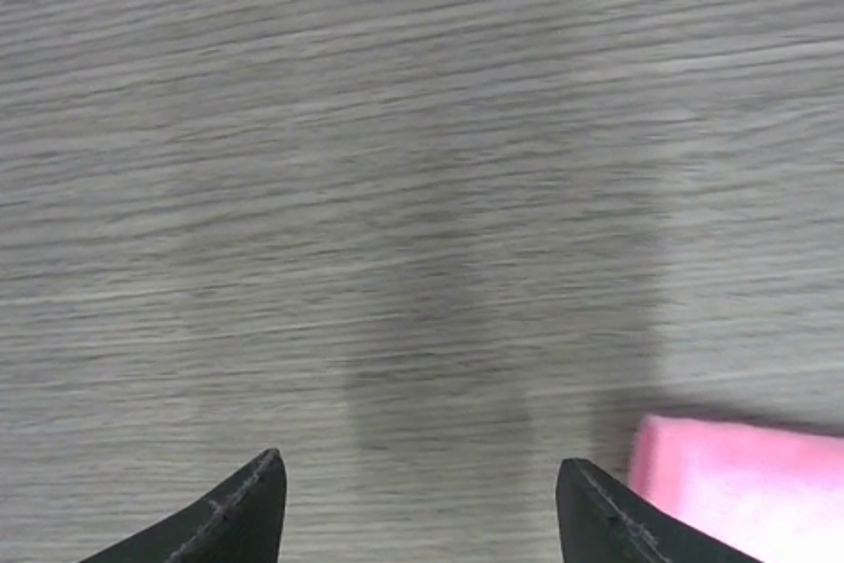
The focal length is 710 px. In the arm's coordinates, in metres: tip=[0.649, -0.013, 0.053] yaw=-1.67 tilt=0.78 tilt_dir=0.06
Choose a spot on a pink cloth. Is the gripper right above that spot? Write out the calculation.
Pink cloth: at (819, 511)
Where the gripper would land: (444, 442)
Offset right in the picture ≈ 0.089 m
Offset up in the picture ≈ -0.013 m
Picture right, in the arm's axes = (cos(yaw), sin(yaw)) = (cos(-1.67), sin(-1.67)) = (-0.099, -0.995)
Picture up, in the arm's axes = (-sin(yaw), cos(yaw)) = (0.995, -0.099)
Move = offset right × picture right + offset up × picture up = 0.089 × (-0.099, -0.995) + (-0.013) × (0.995, -0.099) = (-0.022, -0.087) m
Target = tip + move = (0.649, -0.013) + (-0.022, -0.087) = (0.627, -0.100) m
Length of the move = √((-0.022)² + (-0.087)²) = 0.090 m
Lined up (within 0.02 m)? 0.090 ≥ 0.02, so no
